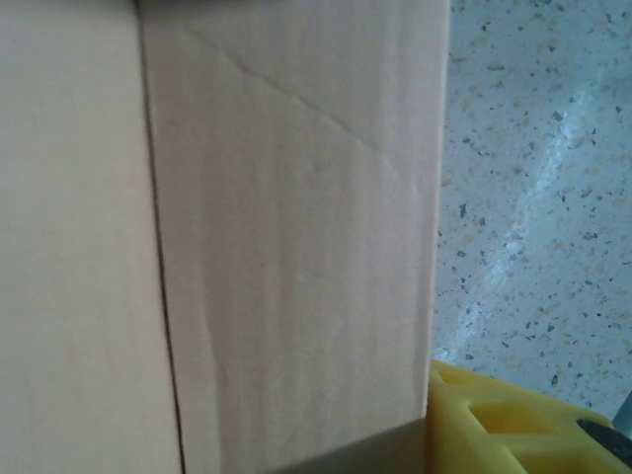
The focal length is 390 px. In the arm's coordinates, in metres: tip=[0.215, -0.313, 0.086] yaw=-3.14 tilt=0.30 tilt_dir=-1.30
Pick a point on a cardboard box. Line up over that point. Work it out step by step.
Cardboard box: pixel (297, 109)
Where the gripper would land: (321, 377)
Offset right in the image ≈ -0.001 m
Offset up in the image ≈ 0.059 m
Image right, in the arm's axes = (cos(yaw), sin(yaw)) = (cos(-3.14), sin(-3.14)) = (-1.000, -0.002)
Image up, in the arm's axes = (-sin(yaw), cos(yaw)) = (0.002, -1.000)
Move = offset right × image right + offset up × image up = -0.001 × (-1.000, -0.002) + 0.059 × (0.002, -1.000) = (0.001, -0.059) m
New position = tip + move = (0.215, -0.313) + (0.001, -0.059) = (0.216, -0.372) m
Distance to move = √(0.001² + (-0.059)²) = 0.059 m
Already lined up (within 0.02 m)? 0.059 ≥ 0.02, so no
